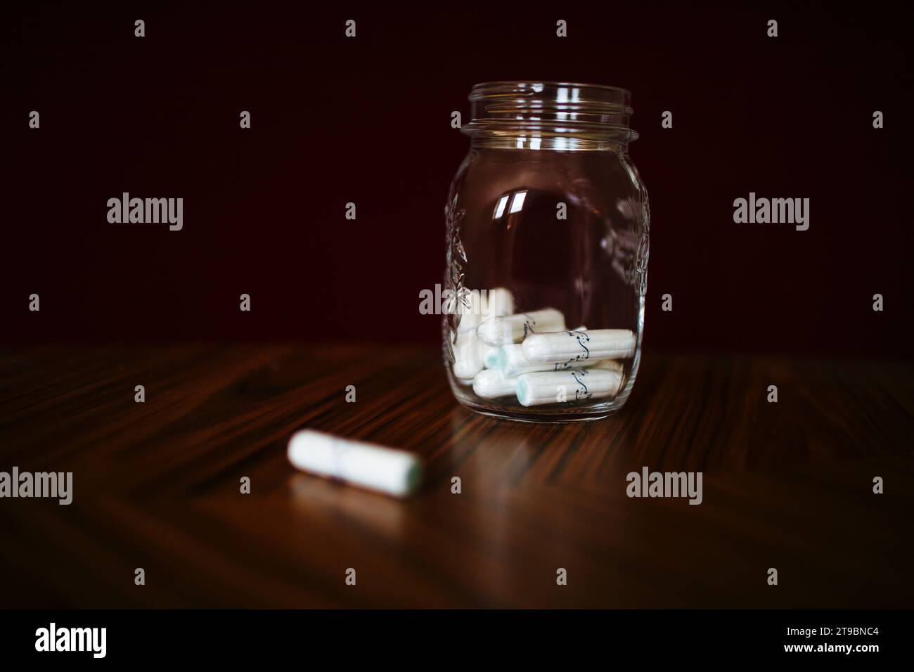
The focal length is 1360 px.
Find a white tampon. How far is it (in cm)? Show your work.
Pixel: (356, 462)
Edges: (289, 446), (420, 478)
Size in pixels = sqrt((420 - 289)^2 + (478 - 446)^2) = 135 px
True size: about 4.5 cm
Distance = focal length * true size / size in pixels = 1360 * 4.5 / 135 = 45.3 cm
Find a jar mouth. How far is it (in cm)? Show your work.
Pixel: (551, 110)
Edges: (471, 108), (631, 113)
Size in pixels = sqrt((631 - 471)^2 + (113 - 108)^2) = 160 px
True size: about 6.2 cm
Distance = focal length * true size / size in pixels = 1360 * 6.2 / 160 = 52.7 cm
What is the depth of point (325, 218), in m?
0.713
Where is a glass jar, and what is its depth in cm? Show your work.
Pixel: (547, 254)
Edges: (541, 419), (552, 84)
Size in pixels = sqrt((552 - 541)^2 + (419 - 84)^2) = 335 px
True size: about 13.3 cm
Distance = focal length * true size / size in pixels = 1360 * 13.3 / 335 = 54.0 cm
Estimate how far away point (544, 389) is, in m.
0.521
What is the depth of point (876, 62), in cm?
67.9
